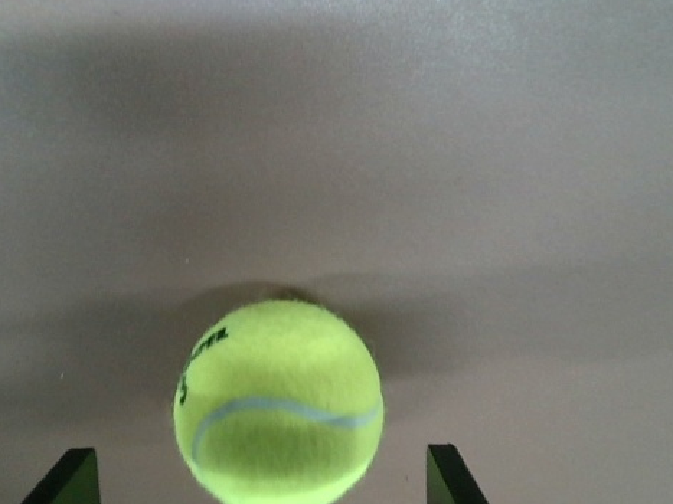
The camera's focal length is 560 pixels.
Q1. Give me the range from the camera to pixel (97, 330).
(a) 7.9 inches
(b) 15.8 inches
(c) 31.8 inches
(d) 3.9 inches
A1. a

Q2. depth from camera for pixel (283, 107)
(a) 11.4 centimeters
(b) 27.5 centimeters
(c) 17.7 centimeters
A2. c

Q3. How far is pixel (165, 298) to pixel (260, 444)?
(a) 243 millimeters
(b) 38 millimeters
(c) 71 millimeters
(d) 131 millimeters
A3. c

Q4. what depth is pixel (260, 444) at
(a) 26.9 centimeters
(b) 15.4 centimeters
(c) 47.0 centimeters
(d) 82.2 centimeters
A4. b

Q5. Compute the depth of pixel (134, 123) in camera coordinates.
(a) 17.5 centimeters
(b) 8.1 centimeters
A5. a

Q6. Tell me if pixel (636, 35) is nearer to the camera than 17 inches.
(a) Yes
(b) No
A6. a

